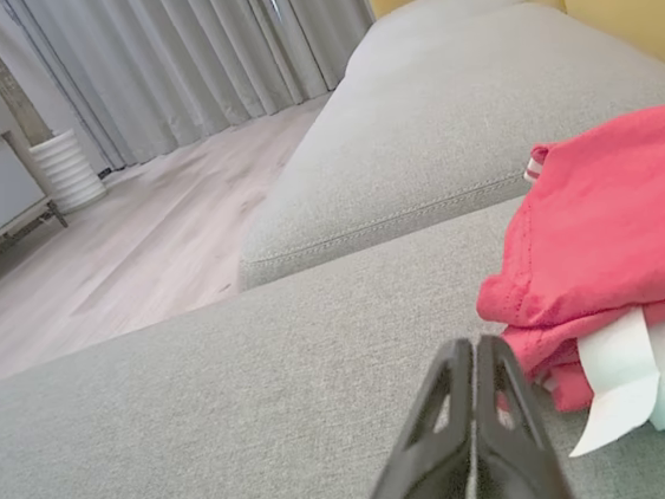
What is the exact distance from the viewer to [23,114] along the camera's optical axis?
3.35 m

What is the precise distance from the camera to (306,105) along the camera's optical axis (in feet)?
11.76

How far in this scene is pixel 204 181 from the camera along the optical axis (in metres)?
2.79

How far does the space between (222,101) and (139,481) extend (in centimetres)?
377.1

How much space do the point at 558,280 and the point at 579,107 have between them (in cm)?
43.1

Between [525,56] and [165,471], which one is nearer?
[165,471]

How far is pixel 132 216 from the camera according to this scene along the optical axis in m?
2.75

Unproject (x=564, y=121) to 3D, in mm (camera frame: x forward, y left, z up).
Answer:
(557, -227, 129)

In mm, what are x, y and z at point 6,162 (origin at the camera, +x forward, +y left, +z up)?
(2929, 1388, 365)

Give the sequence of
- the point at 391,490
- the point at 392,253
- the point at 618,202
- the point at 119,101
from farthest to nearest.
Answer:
the point at 119,101, the point at 392,253, the point at 618,202, the point at 391,490

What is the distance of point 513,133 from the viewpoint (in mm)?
581

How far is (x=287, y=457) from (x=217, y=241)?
1725 mm

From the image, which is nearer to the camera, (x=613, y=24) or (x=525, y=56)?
(x=525, y=56)

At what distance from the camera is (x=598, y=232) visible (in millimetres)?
210

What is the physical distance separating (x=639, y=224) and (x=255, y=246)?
0.50 meters

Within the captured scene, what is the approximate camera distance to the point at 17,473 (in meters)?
0.34

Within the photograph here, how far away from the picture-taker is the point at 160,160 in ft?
12.64

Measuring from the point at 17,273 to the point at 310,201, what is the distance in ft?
7.76

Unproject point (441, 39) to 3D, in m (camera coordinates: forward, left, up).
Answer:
(1.201, -0.221, 0.424)

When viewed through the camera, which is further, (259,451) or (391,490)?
(259,451)

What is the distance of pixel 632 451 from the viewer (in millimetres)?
169

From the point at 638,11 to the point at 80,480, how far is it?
2.848 ft

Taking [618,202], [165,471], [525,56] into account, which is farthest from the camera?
[525,56]
